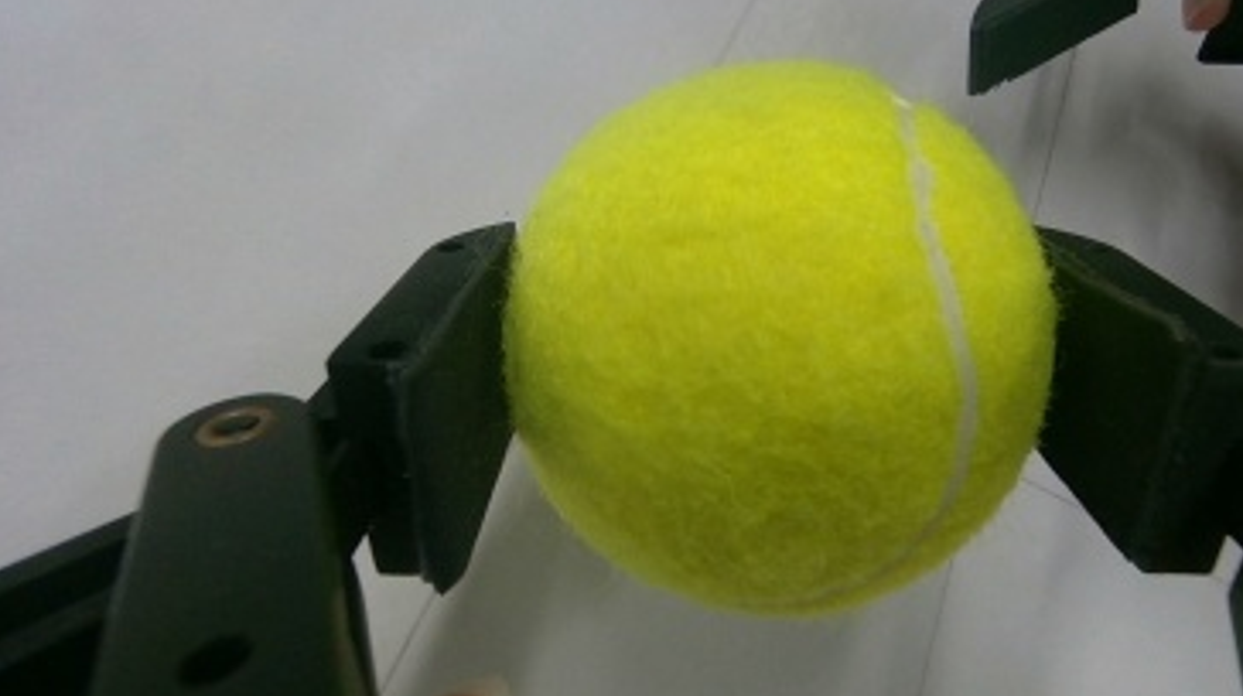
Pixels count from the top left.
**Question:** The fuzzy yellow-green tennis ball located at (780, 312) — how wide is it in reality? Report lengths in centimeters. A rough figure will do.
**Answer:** 7 centimeters

